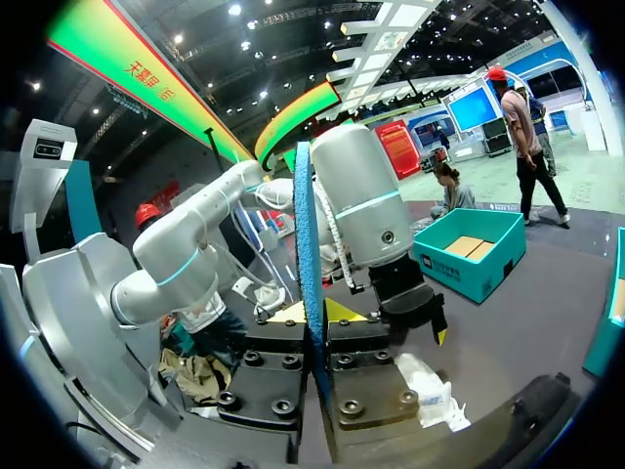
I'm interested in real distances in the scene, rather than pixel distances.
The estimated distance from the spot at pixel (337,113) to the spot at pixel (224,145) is 4.7 m.
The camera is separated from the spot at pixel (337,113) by 7.8 m.
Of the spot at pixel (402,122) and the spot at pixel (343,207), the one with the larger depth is the spot at pixel (402,122).
